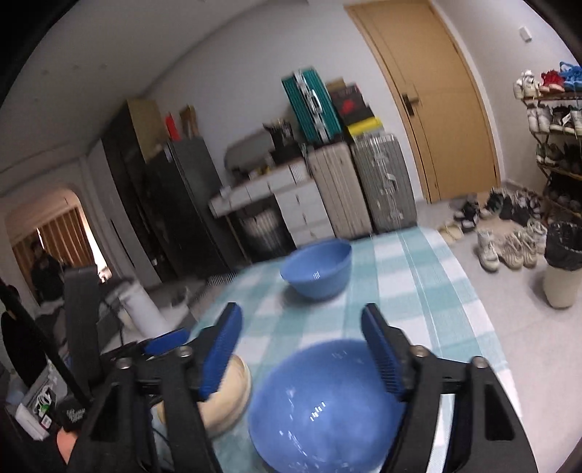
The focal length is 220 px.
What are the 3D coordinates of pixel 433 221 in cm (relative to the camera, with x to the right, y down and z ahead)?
(104.5, -24.0, 154.3)

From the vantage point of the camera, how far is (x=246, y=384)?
0.292 meters

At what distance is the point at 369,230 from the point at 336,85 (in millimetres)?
1194

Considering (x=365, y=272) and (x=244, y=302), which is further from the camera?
(x=244, y=302)

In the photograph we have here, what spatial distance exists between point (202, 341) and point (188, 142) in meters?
2.353

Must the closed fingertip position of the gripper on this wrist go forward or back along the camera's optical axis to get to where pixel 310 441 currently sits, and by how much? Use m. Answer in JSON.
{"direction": "forward", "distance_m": 0.064}

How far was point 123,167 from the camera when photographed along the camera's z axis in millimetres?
1935

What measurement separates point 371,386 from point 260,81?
2.361 meters

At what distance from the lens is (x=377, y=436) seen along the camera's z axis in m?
0.183

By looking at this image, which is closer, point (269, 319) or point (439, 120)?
point (269, 319)

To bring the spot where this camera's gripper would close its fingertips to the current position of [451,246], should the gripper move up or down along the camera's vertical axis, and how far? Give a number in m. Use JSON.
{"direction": "up", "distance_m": 0.068}

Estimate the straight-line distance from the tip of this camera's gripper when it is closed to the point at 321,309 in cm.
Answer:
34.9

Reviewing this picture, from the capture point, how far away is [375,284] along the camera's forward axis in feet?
1.525

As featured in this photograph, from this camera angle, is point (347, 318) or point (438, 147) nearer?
point (347, 318)

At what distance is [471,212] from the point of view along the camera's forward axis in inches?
47.55

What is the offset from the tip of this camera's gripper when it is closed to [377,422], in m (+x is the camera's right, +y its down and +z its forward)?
(0.089, 0.166, 0.067)

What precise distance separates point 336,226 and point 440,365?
1650 millimetres

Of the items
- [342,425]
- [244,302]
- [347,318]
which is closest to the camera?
[342,425]

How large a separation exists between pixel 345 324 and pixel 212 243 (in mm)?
1877

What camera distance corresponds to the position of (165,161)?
170.3cm

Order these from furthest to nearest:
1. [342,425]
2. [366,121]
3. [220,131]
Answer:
[220,131] → [366,121] → [342,425]

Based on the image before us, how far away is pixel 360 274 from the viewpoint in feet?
1.720

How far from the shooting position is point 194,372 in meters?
0.070

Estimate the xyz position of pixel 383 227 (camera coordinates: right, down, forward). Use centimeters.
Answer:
(61.3, -18.4, 158.3)

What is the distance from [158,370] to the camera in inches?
2.60

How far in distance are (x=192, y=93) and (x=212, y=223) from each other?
1.577 meters

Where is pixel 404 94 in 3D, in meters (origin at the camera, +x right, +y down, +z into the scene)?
(0.906, -1.379, 1.442)
